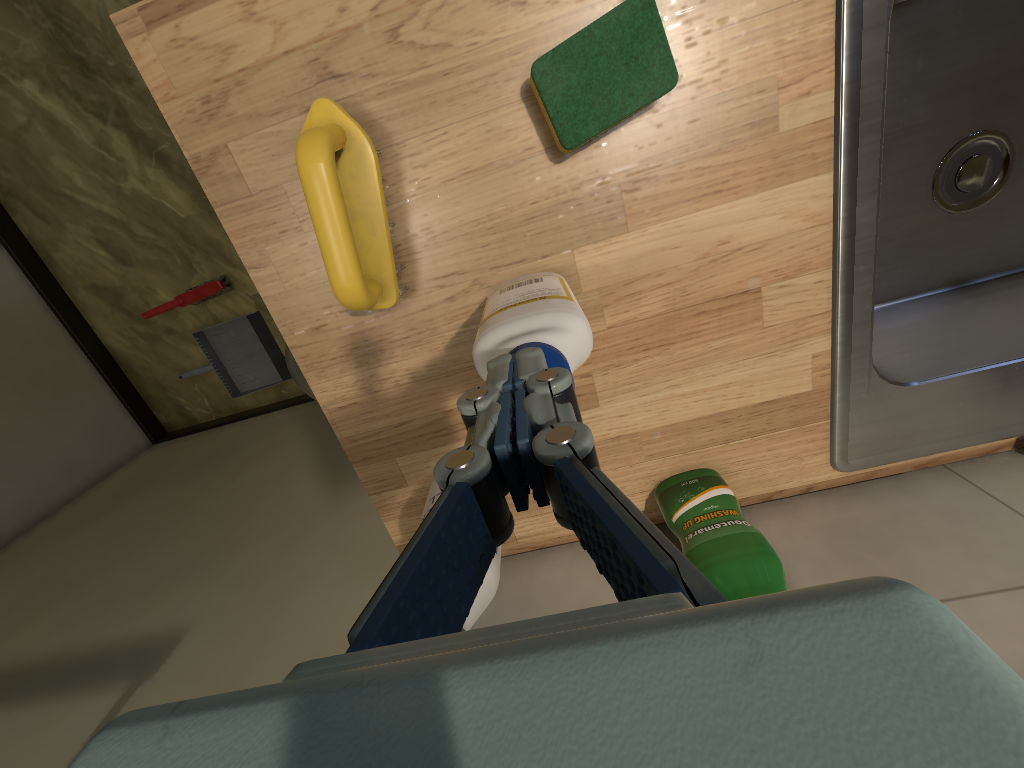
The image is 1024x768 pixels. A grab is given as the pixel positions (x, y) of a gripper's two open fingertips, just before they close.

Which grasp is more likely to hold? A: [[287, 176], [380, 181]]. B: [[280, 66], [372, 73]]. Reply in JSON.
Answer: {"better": "A", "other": "misses"}

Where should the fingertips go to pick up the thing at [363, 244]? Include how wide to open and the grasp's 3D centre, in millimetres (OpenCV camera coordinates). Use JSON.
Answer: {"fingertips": [[307, 254], [393, 231]], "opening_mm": 74, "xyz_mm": [-130, -113, 337]}

